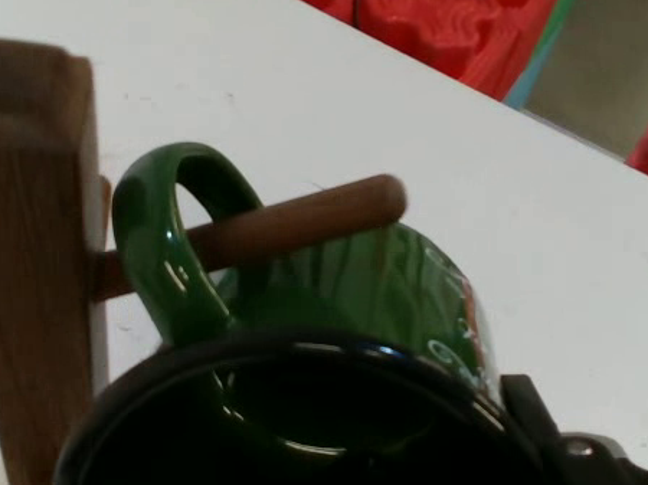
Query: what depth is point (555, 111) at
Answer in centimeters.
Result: The depth is 159.6 centimeters.
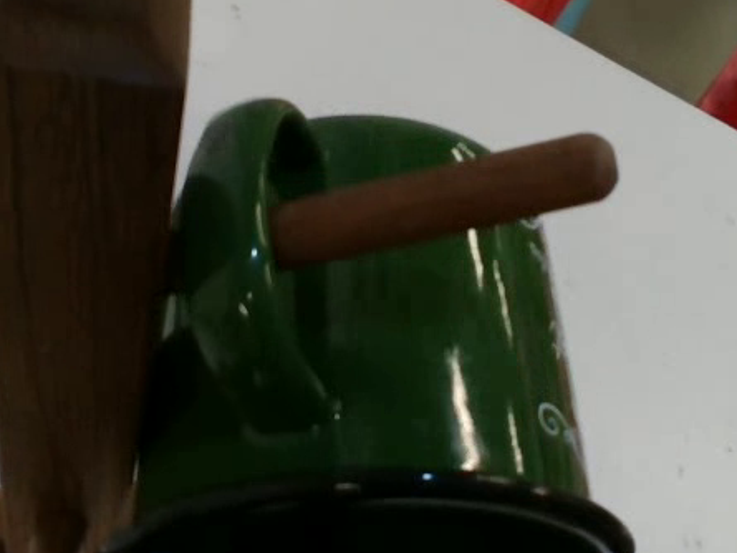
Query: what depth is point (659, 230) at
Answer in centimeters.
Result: The depth is 55.8 centimeters.
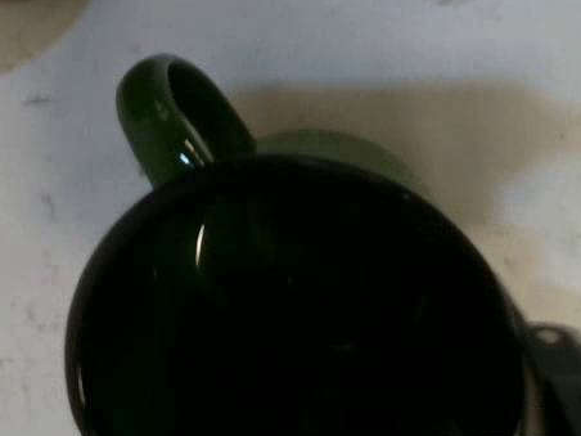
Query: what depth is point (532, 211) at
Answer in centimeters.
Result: The depth is 21.9 centimeters.
